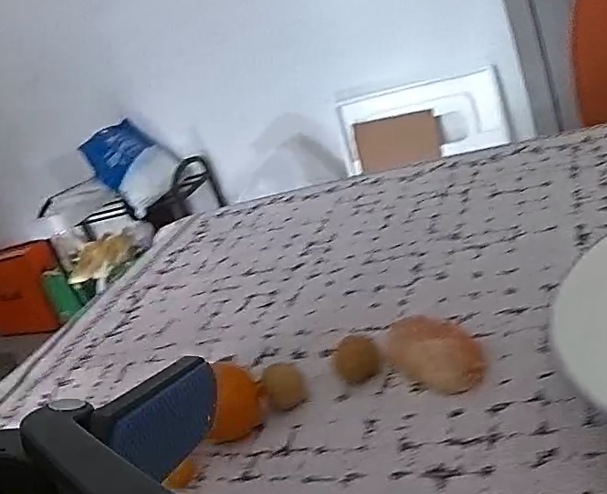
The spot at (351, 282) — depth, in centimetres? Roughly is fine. About 47 centimetres from the camera.
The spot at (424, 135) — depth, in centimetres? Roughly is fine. About 184 centimetres from the camera.
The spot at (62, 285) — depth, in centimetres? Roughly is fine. About 237 centimetres from the camera.
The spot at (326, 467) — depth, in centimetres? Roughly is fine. About 32 centimetres from the camera.
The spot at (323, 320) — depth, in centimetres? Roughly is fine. About 44 centimetres from the camera.
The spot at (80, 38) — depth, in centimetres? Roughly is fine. About 213 centimetres from the camera.
